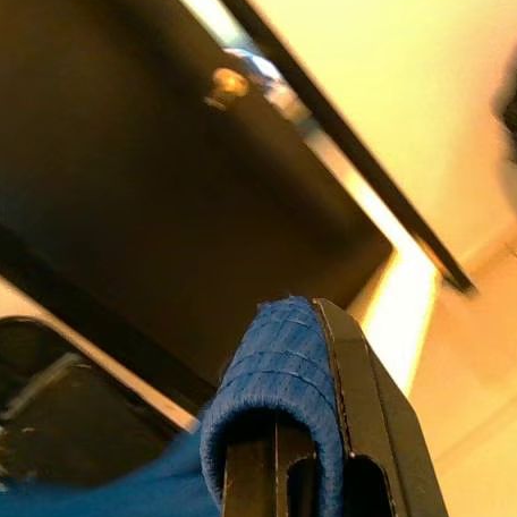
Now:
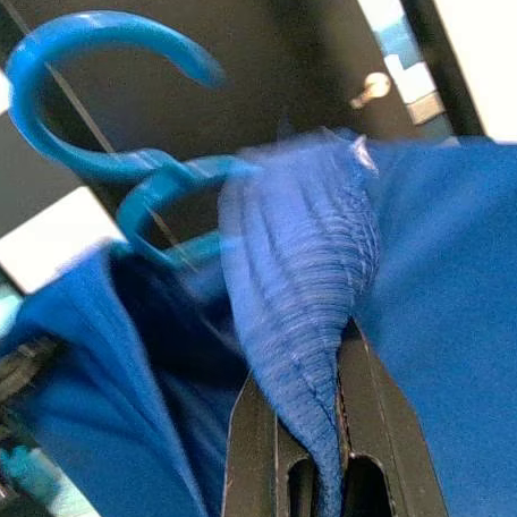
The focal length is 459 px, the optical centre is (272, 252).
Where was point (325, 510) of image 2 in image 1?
on the gripper
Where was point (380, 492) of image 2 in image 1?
on the gripper
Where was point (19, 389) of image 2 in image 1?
out of view
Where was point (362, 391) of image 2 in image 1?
on the gripper
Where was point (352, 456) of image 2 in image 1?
on the gripper
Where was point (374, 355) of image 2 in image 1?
on the gripper
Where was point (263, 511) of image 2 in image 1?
on the gripper
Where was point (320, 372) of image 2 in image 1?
moved
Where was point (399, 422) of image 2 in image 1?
on the gripper
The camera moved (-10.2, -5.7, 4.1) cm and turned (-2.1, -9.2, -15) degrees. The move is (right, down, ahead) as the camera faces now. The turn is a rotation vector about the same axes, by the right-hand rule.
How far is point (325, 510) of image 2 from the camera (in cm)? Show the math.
In image 1: it moves with the camera, so can't triangulate
Depth ≈ 6.9 cm
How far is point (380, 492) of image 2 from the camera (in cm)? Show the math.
In image 1: it moves with the camera, so can't triangulate
Depth ≈ 6.8 cm
